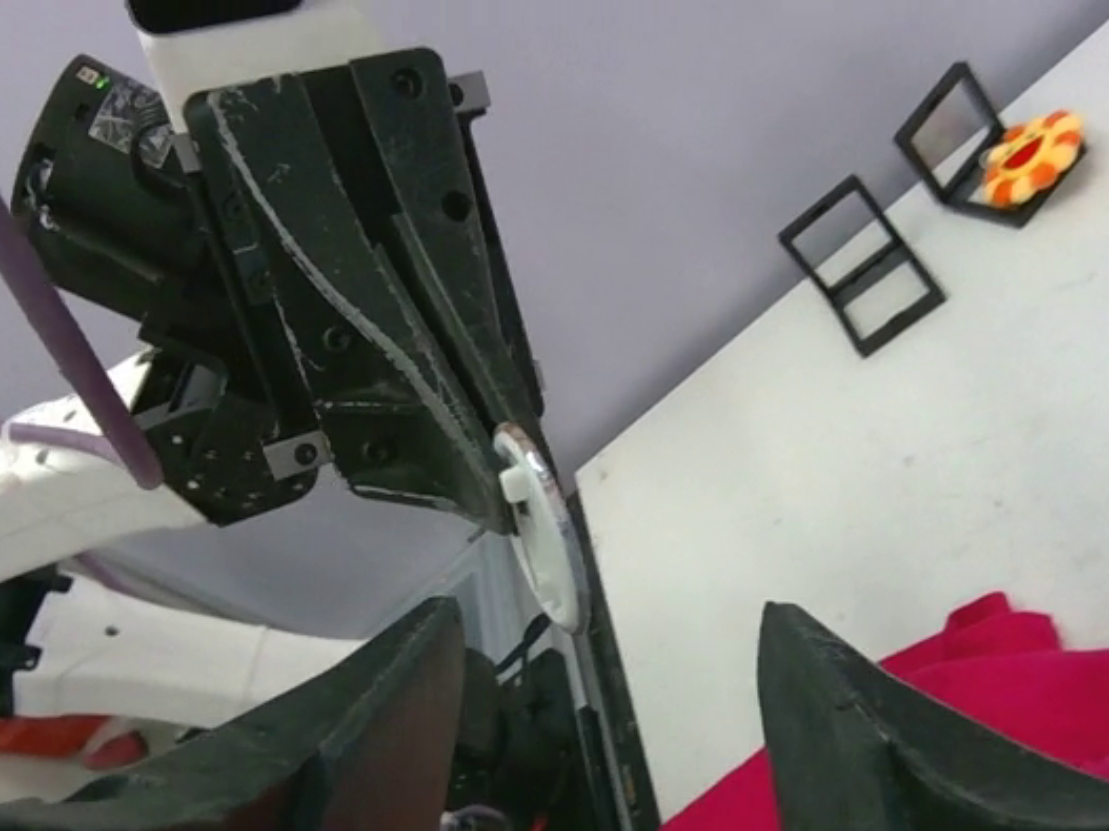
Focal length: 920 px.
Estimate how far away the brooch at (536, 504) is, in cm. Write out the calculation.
True span ≈ 4.2 cm
Edge pixels: (517, 426), (568, 632)
Apparent span = √((568 − 517)² + (632 − 426)²) = 212 px
Depth = focal length × true span / apparent span = 920 × 4.2 / 212 = 18.2 cm
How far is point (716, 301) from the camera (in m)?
0.756
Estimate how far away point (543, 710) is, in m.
0.671
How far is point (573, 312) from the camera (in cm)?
73.9
